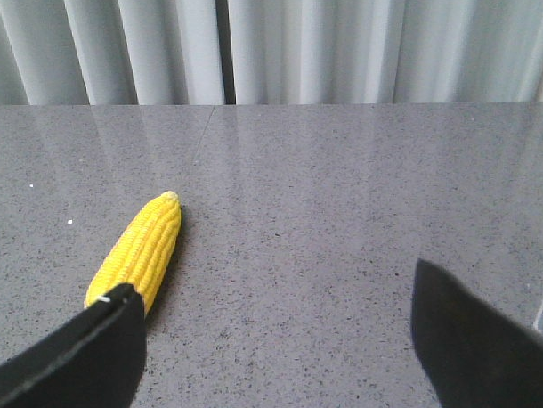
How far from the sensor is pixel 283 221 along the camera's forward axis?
482mm

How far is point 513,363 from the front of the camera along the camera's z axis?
0.242 feet

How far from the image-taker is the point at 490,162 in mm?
574

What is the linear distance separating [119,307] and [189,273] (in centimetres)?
32.5

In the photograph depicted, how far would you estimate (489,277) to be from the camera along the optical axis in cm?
40.5

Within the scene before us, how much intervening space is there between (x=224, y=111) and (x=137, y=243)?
0.402 meters

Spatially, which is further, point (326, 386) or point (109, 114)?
point (109, 114)

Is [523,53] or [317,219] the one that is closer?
[317,219]

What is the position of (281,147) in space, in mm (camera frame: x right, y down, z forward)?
(15, -81, 625)

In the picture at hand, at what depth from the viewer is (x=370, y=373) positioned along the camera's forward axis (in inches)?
12.90

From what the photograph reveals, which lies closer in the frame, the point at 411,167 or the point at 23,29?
the point at 411,167

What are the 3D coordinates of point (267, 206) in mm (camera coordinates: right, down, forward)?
(-5, 3, 505)

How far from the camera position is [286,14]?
686 mm

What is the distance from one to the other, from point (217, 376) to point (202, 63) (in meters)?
0.543

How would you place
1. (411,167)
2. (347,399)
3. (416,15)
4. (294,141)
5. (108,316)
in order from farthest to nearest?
1. (416,15)
2. (294,141)
3. (411,167)
4. (347,399)
5. (108,316)

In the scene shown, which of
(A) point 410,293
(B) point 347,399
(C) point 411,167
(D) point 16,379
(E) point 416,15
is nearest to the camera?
(D) point 16,379

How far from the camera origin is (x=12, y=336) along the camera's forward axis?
14.16 inches

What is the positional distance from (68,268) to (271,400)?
235mm

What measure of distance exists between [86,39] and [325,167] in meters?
0.451

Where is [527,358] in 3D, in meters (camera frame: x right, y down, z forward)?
(0.043, 0.026, 0.074)

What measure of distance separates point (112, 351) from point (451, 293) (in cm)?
7.6

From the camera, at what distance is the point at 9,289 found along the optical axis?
1.315 feet

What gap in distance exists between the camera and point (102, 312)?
9.6cm
